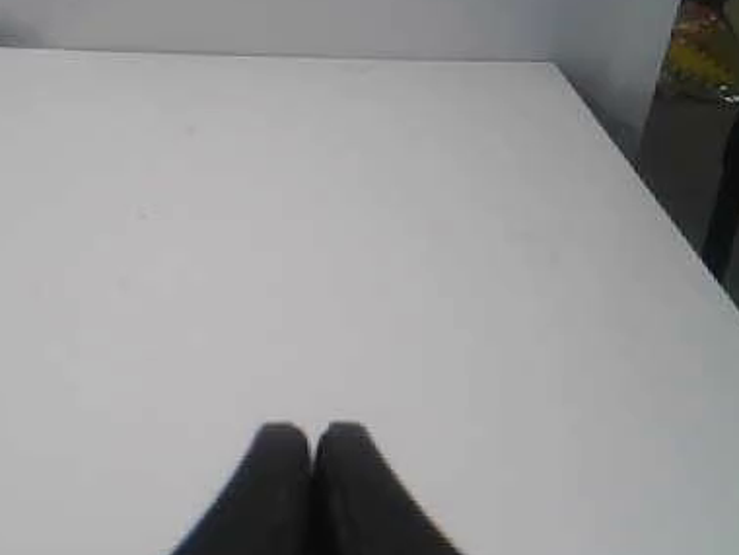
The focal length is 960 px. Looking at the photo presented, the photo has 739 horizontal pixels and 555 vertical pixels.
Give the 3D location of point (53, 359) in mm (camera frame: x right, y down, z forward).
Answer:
(-139, 36, 413)

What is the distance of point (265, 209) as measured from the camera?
1.784 feet

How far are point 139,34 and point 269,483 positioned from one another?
66.8 cm

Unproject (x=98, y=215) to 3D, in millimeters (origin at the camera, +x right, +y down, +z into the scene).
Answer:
(-149, -34, 519)

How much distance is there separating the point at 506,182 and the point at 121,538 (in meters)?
0.353

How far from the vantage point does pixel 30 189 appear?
53.3cm

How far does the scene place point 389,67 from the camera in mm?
750

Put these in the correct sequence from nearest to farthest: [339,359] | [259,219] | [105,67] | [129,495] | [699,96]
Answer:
[129,495] < [339,359] < [259,219] < [105,67] < [699,96]

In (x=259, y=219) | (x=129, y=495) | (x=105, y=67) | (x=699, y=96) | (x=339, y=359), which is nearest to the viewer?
(x=129, y=495)

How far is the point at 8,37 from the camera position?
698mm

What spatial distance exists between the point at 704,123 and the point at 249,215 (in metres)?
2.721

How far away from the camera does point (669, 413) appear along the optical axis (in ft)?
1.409

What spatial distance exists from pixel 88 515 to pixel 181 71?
0.434m

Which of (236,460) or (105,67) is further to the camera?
(105,67)

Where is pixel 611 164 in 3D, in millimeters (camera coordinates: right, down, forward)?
(157, -73, 640)

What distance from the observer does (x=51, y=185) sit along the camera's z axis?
540mm

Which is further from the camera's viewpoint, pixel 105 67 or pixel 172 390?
pixel 105 67

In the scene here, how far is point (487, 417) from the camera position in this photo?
1.355ft

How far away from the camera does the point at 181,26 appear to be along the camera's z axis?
714mm

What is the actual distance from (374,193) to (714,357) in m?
0.209

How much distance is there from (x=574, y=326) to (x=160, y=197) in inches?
9.40

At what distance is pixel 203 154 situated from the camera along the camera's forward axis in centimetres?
59.2

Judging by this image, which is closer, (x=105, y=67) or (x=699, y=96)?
(x=105, y=67)
